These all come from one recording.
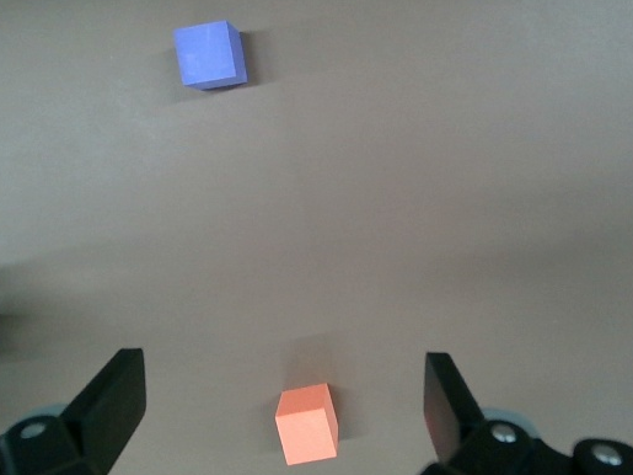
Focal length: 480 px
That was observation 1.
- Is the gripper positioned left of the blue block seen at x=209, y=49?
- No.
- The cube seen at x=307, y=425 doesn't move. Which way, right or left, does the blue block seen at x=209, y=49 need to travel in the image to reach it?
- Right.
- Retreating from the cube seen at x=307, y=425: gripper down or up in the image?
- Up.
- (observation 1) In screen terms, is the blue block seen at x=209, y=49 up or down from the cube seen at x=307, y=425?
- Up.
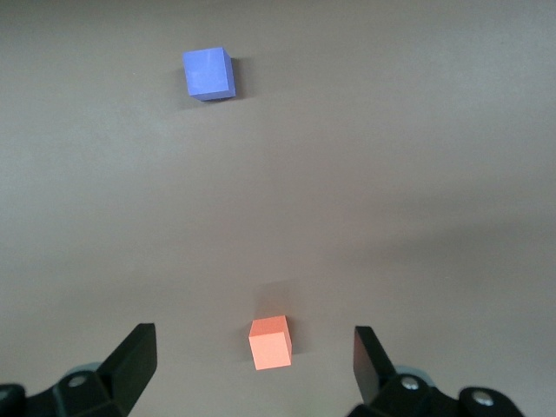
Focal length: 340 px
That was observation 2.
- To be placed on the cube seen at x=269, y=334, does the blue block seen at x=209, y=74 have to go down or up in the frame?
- Down.
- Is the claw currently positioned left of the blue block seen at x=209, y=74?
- No.
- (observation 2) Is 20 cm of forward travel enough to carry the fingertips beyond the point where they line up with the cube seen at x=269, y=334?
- No.
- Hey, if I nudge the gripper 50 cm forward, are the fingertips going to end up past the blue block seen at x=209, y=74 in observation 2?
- Yes.
